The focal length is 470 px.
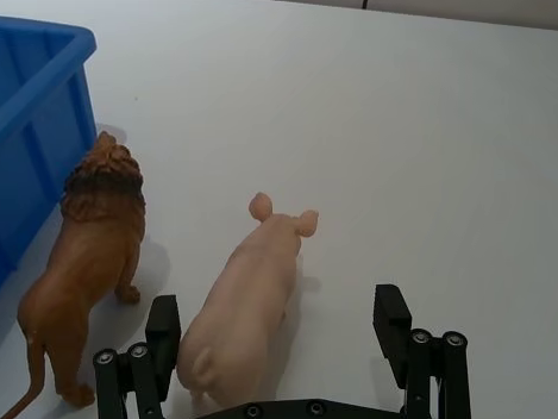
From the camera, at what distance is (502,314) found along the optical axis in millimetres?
232

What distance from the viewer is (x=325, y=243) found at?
0.837 feet

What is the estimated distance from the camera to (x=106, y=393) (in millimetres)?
141

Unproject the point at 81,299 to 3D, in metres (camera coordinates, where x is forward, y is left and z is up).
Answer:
(0.168, 0.071, -0.032)

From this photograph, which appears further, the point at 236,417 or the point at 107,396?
the point at 107,396

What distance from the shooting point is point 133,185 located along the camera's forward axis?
7.51 inches

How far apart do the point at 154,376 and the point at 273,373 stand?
69mm

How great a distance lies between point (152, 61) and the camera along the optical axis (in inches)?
14.95

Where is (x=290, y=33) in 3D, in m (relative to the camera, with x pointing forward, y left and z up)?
(0.427, -0.011, 0.163)

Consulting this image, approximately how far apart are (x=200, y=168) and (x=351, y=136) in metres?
0.108

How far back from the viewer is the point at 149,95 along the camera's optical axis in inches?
13.51

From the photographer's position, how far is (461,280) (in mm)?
245

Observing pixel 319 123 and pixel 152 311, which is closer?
pixel 152 311

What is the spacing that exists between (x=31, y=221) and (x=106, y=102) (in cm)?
13.0

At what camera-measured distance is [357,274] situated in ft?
0.795

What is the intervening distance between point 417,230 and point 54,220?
200 mm

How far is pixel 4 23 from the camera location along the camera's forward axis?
0.832 feet

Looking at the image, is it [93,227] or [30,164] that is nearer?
[93,227]

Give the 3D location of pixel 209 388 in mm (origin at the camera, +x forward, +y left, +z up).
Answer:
(165, 24, -62)

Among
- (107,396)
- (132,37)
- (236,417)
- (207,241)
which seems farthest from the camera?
(132,37)

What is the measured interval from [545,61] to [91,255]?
429 millimetres

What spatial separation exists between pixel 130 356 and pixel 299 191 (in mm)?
156

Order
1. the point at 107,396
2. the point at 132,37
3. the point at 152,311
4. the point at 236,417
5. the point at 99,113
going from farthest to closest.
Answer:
the point at 132,37 > the point at 99,113 > the point at 152,311 > the point at 107,396 > the point at 236,417
